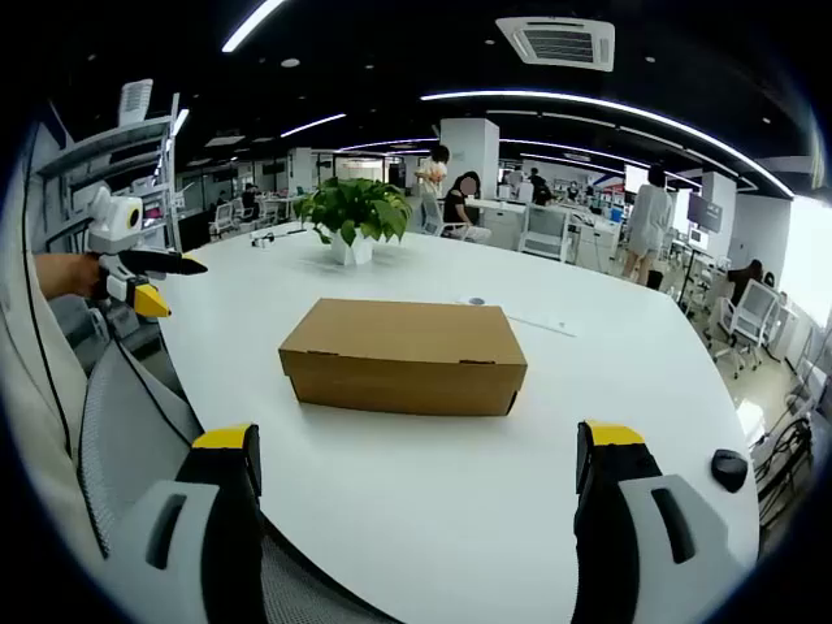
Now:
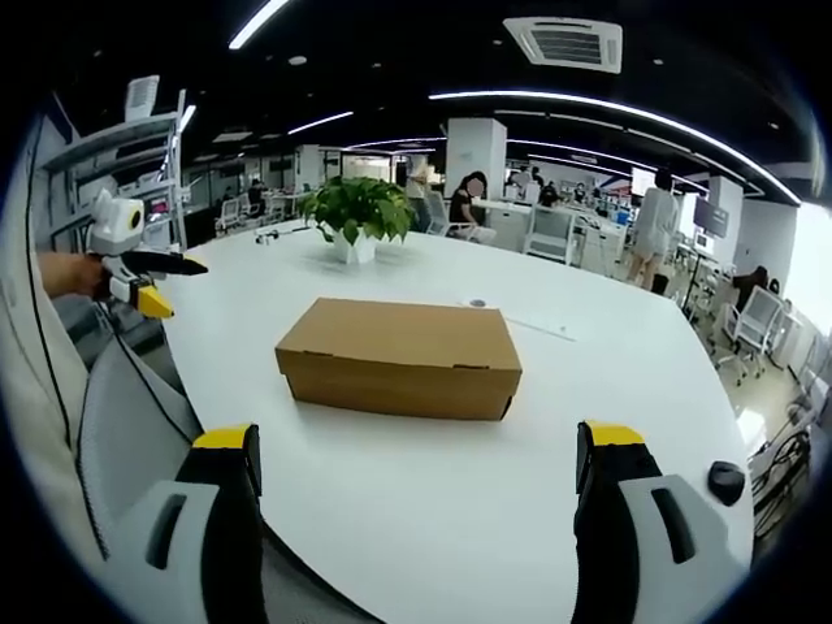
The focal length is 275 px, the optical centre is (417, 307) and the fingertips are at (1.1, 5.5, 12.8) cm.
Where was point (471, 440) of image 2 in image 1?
[475, 436]
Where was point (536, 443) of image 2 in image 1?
[539, 439]
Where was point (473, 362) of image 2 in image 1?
[479, 357]
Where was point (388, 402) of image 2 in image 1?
[392, 400]
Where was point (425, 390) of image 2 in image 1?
[431, 387]
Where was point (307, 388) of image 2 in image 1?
[310, 388]
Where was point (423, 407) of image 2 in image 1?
[427, 404]
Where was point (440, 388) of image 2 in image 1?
[445, 384]
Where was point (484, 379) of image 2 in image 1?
[489, 374]
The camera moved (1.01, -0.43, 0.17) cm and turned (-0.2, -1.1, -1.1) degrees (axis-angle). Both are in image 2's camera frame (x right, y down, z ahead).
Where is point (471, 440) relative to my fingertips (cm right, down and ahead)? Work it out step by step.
In image 1: (475, 436)
Lens distortion: small
Without the rotation = (475, 436) rotated by (0.2, 1.1, 1.1) degrees = (478, 437)
Parallax in x = 478 - 471 = 7 px, too small to triangulate
Depth by eye ≈ 30.5 cm
Right of the camera ≈ 6.6 cm
Down from the camera ≈ 16.4 cm
From the fingertips = (right, down, depth) - fingertips = (6.6, 16.4, 30.5) - (1.1, 5.5, 12.8) = (5.5, 10.9, 17.7) cm
Is that point where the fingertips would close? no
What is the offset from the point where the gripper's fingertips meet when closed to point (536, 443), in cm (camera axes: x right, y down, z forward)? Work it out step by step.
In image 1: (539, 439)
Lens distortion: too large to triangulate
Depth by eye ≈ 29.3 cm
Right of the camera ≈ 15.1 cm
Down from the camera ≈ 17.4 cm
From the fingertips = (right, down, depth) - fingertips = (15.1, 17.4, 29.3) - (1.1, 5.5, 12.8) = (14.0, 11.9, 16.5) cm
Is that point where the fingertips would close? no
